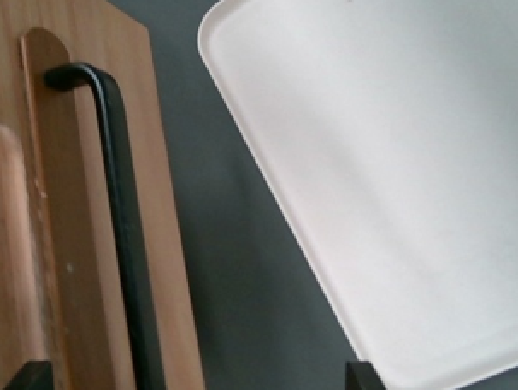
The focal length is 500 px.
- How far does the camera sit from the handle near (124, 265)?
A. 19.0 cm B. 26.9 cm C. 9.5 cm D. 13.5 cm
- A
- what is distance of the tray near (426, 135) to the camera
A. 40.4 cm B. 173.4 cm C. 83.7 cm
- A
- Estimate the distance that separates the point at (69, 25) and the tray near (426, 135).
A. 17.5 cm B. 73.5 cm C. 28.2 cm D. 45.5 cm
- C
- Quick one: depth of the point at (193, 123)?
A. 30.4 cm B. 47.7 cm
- B
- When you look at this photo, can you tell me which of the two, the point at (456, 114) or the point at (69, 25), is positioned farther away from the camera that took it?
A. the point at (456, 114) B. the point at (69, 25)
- A
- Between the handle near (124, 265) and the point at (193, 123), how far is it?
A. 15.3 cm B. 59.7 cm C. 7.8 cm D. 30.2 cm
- D
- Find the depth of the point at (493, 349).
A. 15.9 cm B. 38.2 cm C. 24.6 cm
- B
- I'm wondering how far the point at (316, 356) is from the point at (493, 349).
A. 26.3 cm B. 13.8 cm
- B
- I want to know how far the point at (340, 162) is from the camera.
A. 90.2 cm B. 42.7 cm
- B
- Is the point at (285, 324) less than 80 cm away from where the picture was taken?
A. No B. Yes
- B
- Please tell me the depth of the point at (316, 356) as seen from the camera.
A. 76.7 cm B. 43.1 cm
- B
